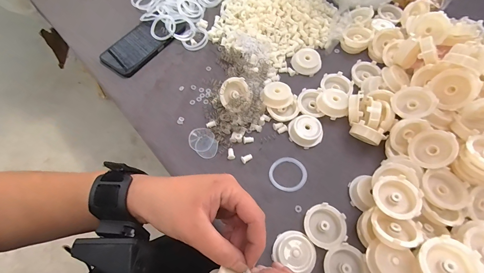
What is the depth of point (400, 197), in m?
0.311
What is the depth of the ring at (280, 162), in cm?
38.1
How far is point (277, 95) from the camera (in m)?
0.413
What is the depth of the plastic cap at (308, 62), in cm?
46.7
